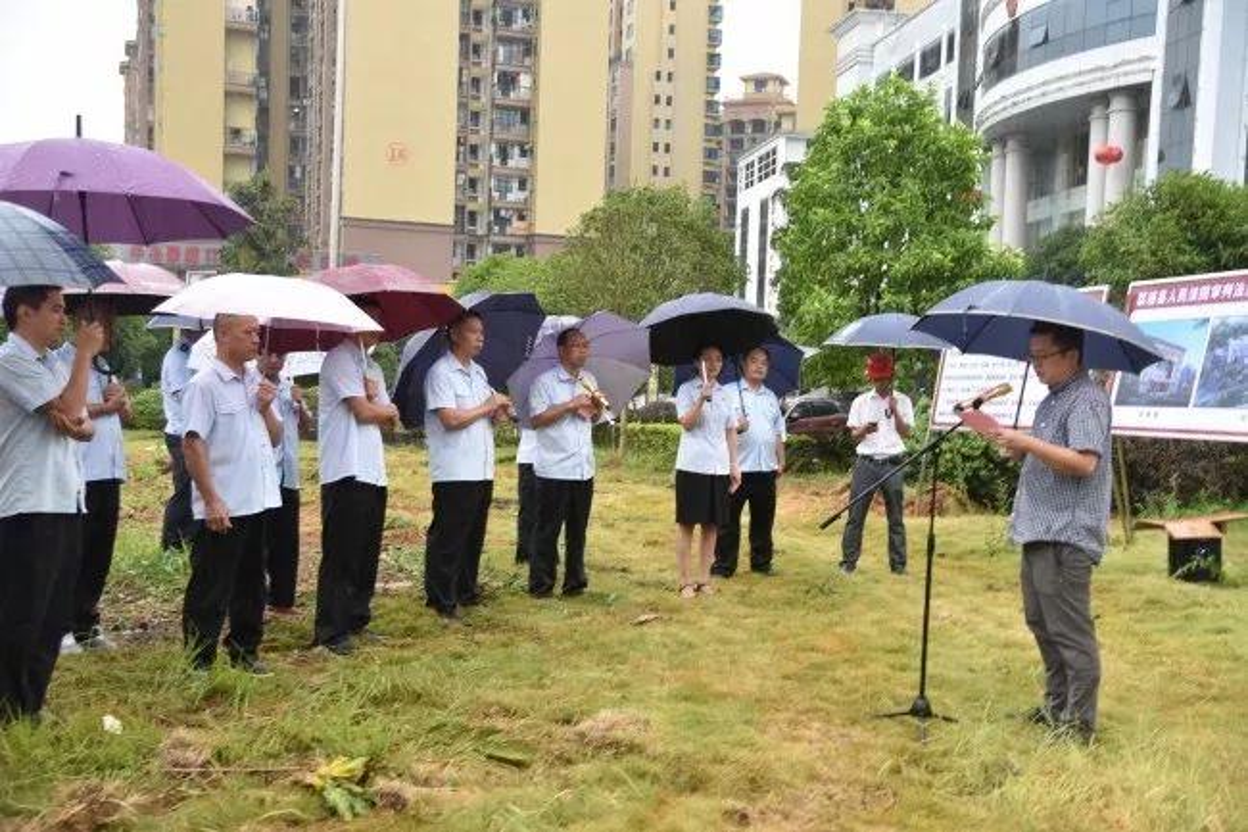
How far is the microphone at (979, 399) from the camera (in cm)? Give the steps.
Edges: (956, 411), (1011, 385)
True size across the view ~ 24.3 cm
Apparent size = sqrt((1011 - 956)**2 + (411 - 385)**2) = 61 px
Focal length ~ 1150 px
Distance = focal length * true size / apparent size = 1150 * 24.3 / 61 = 458.1 cm
